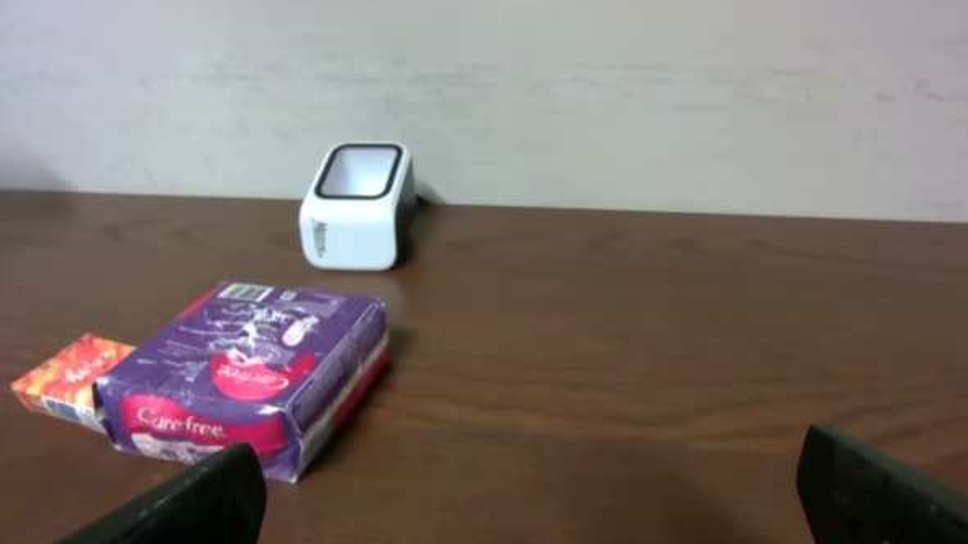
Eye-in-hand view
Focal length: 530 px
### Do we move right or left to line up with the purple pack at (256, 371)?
Left

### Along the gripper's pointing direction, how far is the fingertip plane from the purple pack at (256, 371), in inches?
6.5in

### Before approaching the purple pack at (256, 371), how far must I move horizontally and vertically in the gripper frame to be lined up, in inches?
5.6in to the left, 3.4in down

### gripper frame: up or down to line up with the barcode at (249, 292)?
Down

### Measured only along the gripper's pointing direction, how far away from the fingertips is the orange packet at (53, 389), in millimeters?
185mm

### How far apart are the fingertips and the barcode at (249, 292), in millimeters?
312mm

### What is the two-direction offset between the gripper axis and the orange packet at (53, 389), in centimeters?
27.7cm to the left, 11.2cm down

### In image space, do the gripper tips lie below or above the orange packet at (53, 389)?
Below

